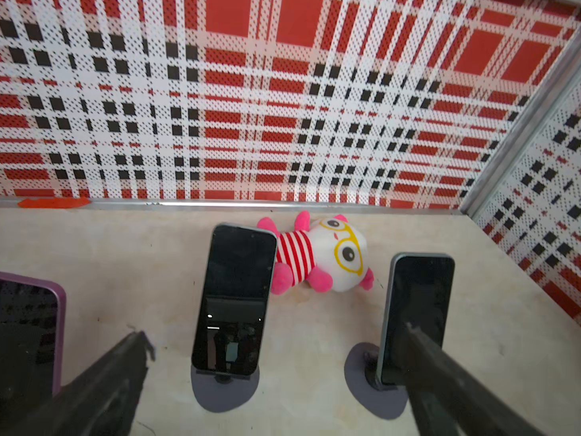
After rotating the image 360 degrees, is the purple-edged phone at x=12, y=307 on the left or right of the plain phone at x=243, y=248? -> left
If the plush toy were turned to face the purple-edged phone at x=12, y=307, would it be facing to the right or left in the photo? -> left
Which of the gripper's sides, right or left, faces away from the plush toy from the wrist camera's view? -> left
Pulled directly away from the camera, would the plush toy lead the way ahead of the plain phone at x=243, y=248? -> yes
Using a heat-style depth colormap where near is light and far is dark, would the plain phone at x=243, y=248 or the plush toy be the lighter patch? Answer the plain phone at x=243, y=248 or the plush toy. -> the plain phone
